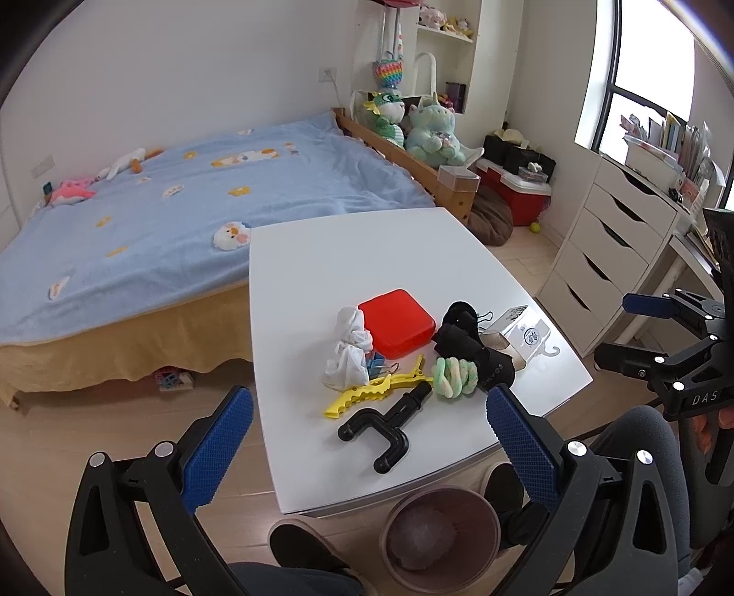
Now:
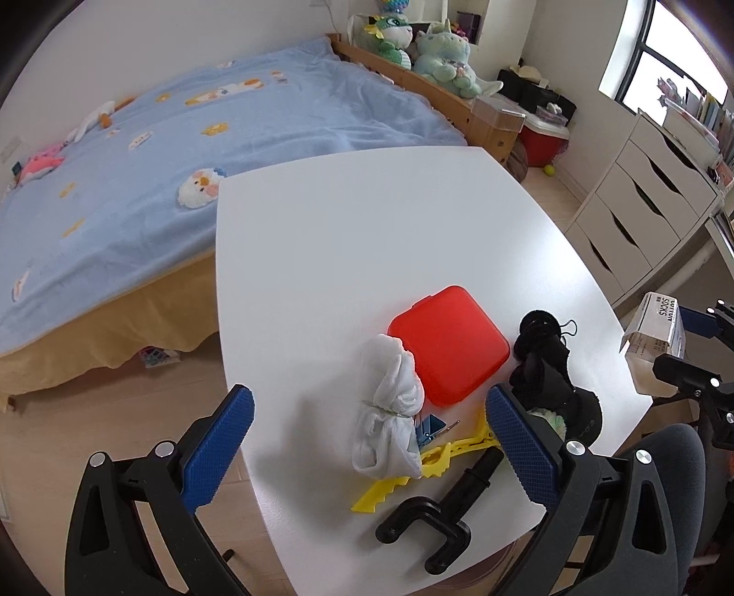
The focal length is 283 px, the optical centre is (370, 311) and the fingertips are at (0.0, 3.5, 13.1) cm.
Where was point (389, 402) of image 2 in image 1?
[347, 333]
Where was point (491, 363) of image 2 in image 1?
[420, 330]
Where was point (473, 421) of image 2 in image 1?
[409, 365]
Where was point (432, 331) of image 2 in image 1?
[380, 312]
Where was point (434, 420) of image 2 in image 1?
[378, 357]
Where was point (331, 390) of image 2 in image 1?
[318, 347]
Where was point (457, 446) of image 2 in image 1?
[396, 377]
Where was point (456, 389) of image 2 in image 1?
[394, 343]
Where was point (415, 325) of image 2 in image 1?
[370, 309]
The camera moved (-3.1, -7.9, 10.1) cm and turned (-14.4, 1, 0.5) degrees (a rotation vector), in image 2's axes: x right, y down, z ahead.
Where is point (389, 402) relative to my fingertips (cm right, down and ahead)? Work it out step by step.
Same point in image 1: (347, 333)
Lens distortion: small
With the camera's turn undone = (347, 333) rotated by (14.4, -1, -0.5) degrees = (342, 262)
Shift in y = 262 − 402 = -140 px
Pixels from centre = 262 − 311 = -49 px
Depth = (focal length × move down − pixels from centre × move ahead) ÷ shift = (283 × (-7.9) − (-49) × 10.1) ÷ (-140) = (-2235.7 − (-494.9)) ÷ (-140) = -1740.8 ÷ (-140) = 12.4 cm
Right of the camera ≈ 0.9 cm
Down from the camera ≈ 4.2 cm
From the fingertips = (right, down, depth) − fingertips = (0.9, 4.2, 12.4) − (0.0, 3.5, 13.1) = (0.9, 0.7, -0.7) cm
Between the fingers? yes
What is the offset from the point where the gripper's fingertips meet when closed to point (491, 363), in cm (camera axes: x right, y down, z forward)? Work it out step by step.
Same point in image 1: (420, 330)
Lens distortion: small
With the camera's turn undone = (420, 330) rotated by (14.4, -1, -0.5) degrees = (415, 258)
Shift in y = 258 − 363 = -105 px
Pixels from centre = 258 − 311 = -53 px
Depth = (focal length × move down − pixels from centre × move ahead) ÷ shift = (283 × (-7.9) − (-53) × 10.1) ÷ (-105) = (-2235.7 − (-535.3)) ÷ (-105) = -1700.4 ÷ (-105) = 16.2 cm
Right of the camera ≈ 7.5 cm
Down from the camera ≈ 3.3 cm
From the fingertips = (right, down, depth) − fingertips = (7.5, 3.3, 16.2) − (0.0, 3.5, 13.1) = (7.5, -0.2, 3.1) cm
Between the fingers? no
